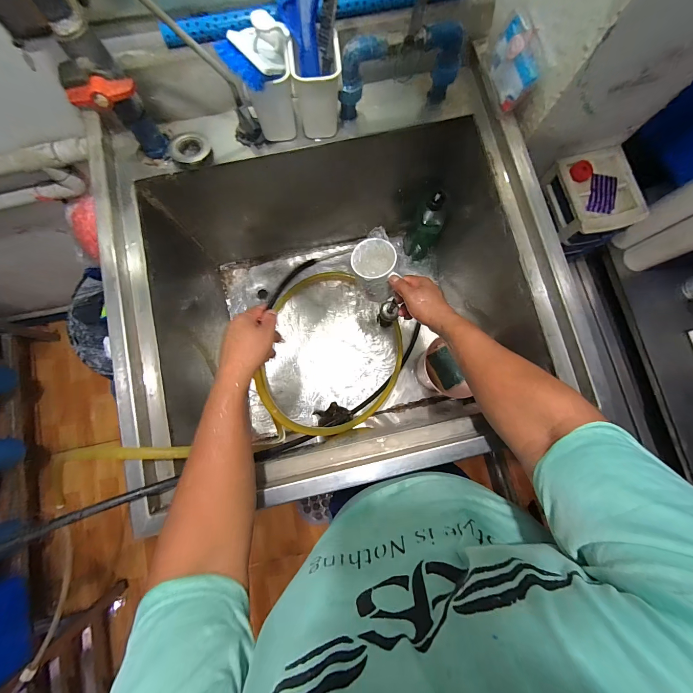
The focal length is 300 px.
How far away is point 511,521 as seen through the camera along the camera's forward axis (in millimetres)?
354

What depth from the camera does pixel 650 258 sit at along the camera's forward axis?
68.0 cm

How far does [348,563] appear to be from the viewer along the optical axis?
313 mm

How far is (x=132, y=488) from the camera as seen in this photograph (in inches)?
16.63

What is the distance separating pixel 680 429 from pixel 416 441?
0.698 m

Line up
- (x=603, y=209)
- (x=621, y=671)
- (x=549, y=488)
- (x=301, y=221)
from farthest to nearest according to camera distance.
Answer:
(x=301, y=221) → (x=603, y=209) → (x=549, y=488) → (x=621, y=671)

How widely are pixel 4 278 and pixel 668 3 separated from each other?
180.8cm

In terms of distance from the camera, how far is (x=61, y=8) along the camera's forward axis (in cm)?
35.7

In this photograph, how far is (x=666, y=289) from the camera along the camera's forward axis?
2.307 feet

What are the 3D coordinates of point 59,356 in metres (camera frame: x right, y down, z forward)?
(-1.204, 0.042, 1.268)

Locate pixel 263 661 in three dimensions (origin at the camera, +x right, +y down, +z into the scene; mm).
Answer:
(-63, 237, 228)

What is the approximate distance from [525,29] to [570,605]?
0.684m

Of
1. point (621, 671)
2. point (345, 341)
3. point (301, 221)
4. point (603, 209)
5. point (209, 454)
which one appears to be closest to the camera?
point (621, 671)

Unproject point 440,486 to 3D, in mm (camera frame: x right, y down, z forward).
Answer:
(119, 177, 382)

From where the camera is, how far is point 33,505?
1.098m

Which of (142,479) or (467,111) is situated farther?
(467,111)

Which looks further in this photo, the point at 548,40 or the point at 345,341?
the point at 345,341

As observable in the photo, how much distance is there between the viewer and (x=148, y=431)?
0.461 m

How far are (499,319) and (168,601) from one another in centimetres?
86.9

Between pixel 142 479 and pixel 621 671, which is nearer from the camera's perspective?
pixel 621 671

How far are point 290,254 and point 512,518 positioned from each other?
0.785 metres

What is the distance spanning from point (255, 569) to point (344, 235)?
3.950 feet

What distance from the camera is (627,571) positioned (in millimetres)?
182
